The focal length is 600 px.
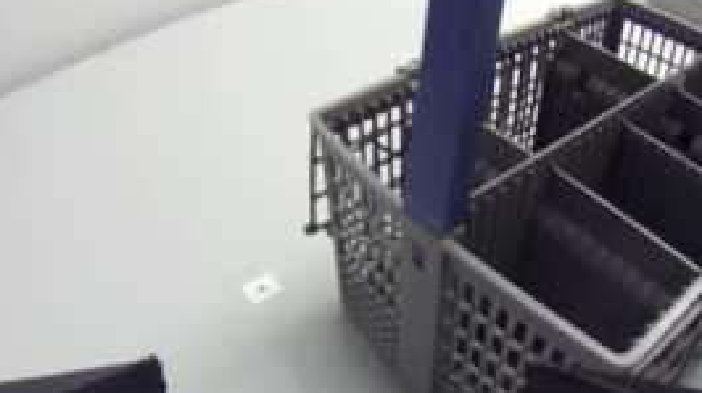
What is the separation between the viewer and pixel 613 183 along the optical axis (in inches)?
9.78

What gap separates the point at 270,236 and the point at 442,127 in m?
0.203

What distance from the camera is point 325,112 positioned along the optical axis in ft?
0.764

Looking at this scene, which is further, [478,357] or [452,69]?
[478,357]

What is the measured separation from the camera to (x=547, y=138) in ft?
1.029

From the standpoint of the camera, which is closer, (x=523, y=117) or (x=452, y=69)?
(x=452, y=69)

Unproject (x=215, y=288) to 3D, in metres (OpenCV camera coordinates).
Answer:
(-0.074, 0.050, 0.319)

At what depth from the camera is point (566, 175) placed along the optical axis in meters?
0.218

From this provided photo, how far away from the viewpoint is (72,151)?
0.429m

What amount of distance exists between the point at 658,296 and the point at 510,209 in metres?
0.063

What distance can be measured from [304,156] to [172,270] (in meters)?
0.122

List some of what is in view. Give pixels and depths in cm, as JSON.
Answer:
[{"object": "basket", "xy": [581, 193], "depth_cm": 20.9}]

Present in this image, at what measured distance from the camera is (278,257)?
1.099 ft

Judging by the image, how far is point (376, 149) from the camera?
0.253m

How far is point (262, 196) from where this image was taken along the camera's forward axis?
1.232ft

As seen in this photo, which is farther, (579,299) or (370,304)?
(370,304)

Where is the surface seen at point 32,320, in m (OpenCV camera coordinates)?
(-0.184, 0.070, 0.306)

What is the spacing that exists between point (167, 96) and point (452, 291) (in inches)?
14.20
